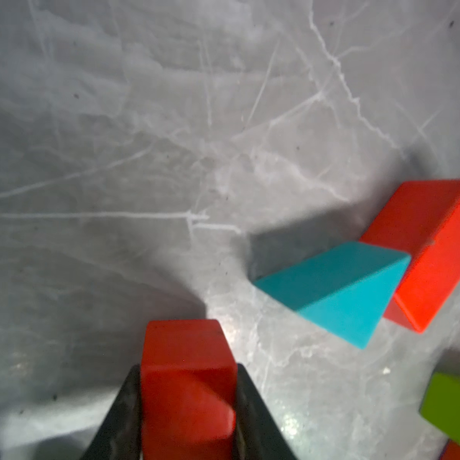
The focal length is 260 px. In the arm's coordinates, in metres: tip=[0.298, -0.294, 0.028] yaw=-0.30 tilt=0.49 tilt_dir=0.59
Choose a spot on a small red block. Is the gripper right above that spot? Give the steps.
Small red block: pixel (182, 342)
Spot straight below the gripper: (195, 376)
Error right in the picture ≈ -0.006 m
Error up in the picture ≈ 0.016 m
Picture right, in the arm's axes = (cos(yaw), sin(yaw)) = (cos(-0.30), sin(-0.30)) = (0.955, -0.296)
Picture up, in the arm's axes = (-sin(yaw), cos(yaw)) = (0.296, 0.955)
Move = error right × picture right + error up × picture up = -0.006 × (0.955, -0.296) + 0.016 × (0.296, 0.955) = (-0.001, 0.017) m
Target = tip + move = (0.298, -0.294) + (-0.001, 0.017) = (0.297, -0.277) m
Distance to move = √((-0.001)² + 0.017²) = 0.017 m
Lined up (within 0.02 m)? 0.017 < 0.02, so yes
